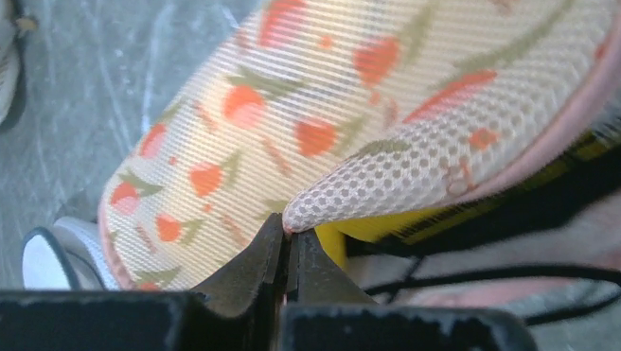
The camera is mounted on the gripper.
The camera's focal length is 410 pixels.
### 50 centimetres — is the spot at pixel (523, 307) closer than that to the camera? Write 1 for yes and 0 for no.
1

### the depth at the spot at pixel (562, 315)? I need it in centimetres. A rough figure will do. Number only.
18

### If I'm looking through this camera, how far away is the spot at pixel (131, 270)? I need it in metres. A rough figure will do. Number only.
0.27

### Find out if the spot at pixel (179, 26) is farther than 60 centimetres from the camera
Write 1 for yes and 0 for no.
0

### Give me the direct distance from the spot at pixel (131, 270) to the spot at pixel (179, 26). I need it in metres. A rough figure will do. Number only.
0.16

